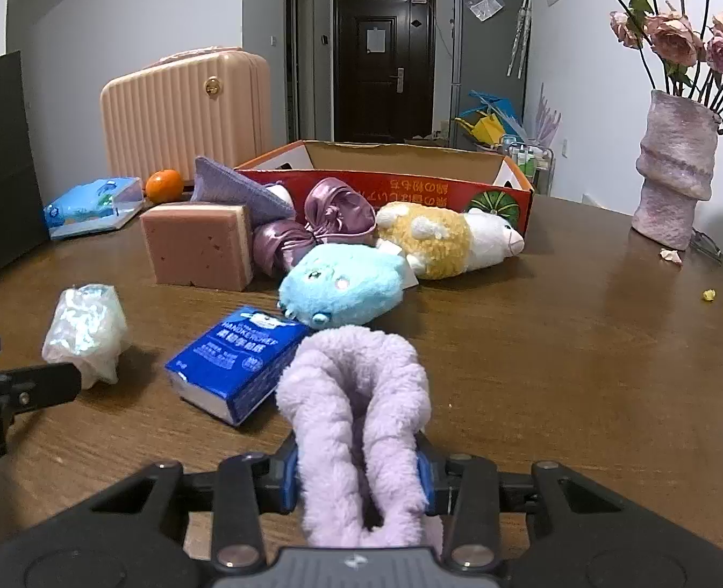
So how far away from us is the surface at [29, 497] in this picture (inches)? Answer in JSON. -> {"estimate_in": 5.6}
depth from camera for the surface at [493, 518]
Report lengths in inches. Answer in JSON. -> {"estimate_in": 2.5}
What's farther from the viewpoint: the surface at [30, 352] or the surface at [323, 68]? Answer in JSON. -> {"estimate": "surface at [323, 68]"}
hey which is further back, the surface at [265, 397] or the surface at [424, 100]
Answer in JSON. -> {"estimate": "surface at [424, 100]"}
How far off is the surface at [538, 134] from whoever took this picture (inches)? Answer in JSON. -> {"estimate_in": 86.2}
